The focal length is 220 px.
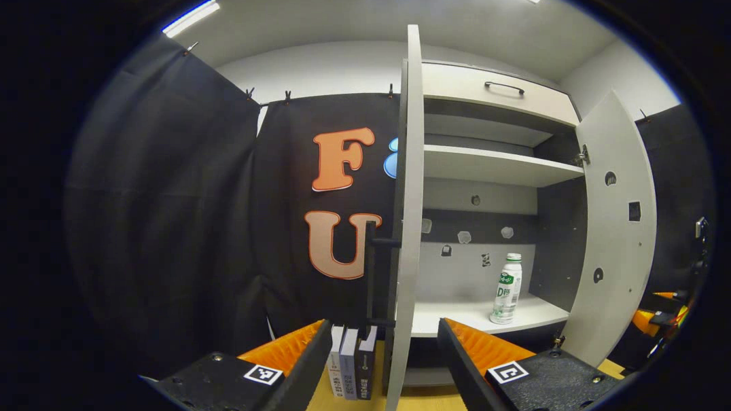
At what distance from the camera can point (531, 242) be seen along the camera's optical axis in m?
0.604

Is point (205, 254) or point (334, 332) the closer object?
point (334, 332)

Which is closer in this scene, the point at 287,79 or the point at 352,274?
the point at 352,274

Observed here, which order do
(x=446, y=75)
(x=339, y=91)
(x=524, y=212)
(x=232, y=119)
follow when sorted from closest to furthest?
1. (x=446, y=75)
2. (x=524, y=212)
3. (x=232, y=119)
4. (x=339, y=91)

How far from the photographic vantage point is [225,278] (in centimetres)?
72.2

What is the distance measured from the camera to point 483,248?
63.6 cm

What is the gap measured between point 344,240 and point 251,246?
445 mm

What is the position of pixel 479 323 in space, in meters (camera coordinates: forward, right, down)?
(0.398, 0.271, 0.325)

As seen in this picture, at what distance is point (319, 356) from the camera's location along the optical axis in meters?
0.102

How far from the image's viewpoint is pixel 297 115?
1.038 meters

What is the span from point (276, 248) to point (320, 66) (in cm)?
127.7

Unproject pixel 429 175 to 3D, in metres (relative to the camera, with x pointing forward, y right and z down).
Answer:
(0.667, 0.201, -0.110)

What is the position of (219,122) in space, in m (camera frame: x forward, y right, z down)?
(0.730, -0.654, -0.419)

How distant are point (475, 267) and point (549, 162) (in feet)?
1.481

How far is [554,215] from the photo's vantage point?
0.503 m

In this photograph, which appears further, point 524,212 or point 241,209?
point 241,209

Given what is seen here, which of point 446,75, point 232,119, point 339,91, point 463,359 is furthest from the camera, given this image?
point 339,91

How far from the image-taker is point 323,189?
0.949 meters

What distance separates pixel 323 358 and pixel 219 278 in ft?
2.751

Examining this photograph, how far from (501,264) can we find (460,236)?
0.199 meters

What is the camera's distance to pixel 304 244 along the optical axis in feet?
3.066

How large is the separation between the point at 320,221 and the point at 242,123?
2.278 ft

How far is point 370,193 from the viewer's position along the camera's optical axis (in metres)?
0.911
